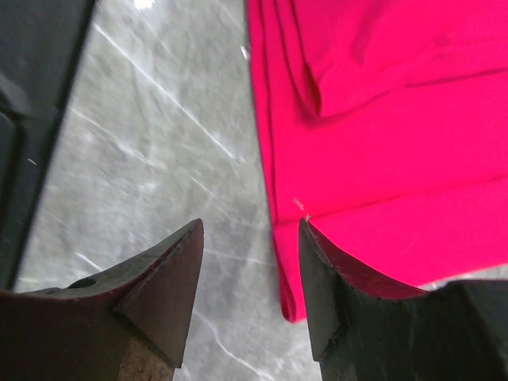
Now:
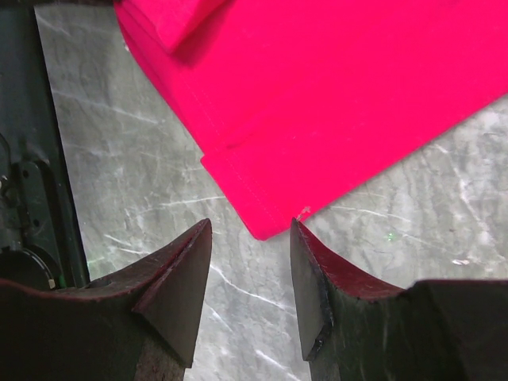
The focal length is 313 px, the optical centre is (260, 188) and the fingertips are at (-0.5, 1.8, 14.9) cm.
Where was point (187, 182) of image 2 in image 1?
[232, 234]
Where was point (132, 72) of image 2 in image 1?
[235, 85]
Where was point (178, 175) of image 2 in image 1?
[226, 223]
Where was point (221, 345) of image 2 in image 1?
out of view
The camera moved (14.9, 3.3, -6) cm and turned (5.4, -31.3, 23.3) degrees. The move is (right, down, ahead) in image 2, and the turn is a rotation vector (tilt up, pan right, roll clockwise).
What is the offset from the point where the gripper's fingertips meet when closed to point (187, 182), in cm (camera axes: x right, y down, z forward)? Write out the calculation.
Match in image 1: (232, 234)
Lens distortion: small
With the camera's turn undone = (232, 234) rotated by (-5.4, 31.3, -23.3) degrees = (442, 242)
Parallax in x = 442 - 187 = 255 px
Pixels from centre = 442 - 260 = 182 px
Depth = (focal length × move right - pixels from centre × move ahead) / parallax = (313 × 14.9 - 182 × (-6)) / 255 = (4663.7 - (-1092)) / 255 = 5755.7 / 255 = 22.6 cm
Right of the camera = (x - centre x) × depth / focal length = (187 - 260) × 22.6 / 313 = -5.3 cm
Down from the camera = (y - centre y) × depth / focal length = (182 - 188) × 22.6 / 313 = -0.4 cm
From the fingertips = (right, down, depth) - fingertips = (-5.3, -0.4, 22.6) - (-0.5, 1.8, 14.9) = (-4.8, -2.2, 7.7) cm
Between the fingers? no
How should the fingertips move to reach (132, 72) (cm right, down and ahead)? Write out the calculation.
Match in image 1: (235, 85)
Lens distortion: small
With the camera's turn undone = (235, 85) rotated by (-5.4, 31.3, -23.3) degrees = (373, 93)
Parallax in x = 373 - 132 = 241 px
Pixels from centre = 373 - 260 = 113 px
Depth = (focal length × move right - pixels from centre × move ahead) / parallax = (313 × 14.9 - 113 × (-6)) / 241 = (4663.7 - (-678)) / 241 = 5341.7 / 241 = 22.2 cm
Right of the camera = (x - centre x) × depth / focal length = (132 - 260) × 22.2 / 313 = -9.1 cm
Down from the camera = (y - centre y) × depth / focal length = (72 - 188) × 22.2 / 313 = -8.2 cm
From the fingertips = (right, down, depth) - fingertips = (-9.1, -8.2, 22.2) - (-0.5, 1.8, 14.9) = (-8.6, -10.0, 7.3) cm
Between the fingers? no
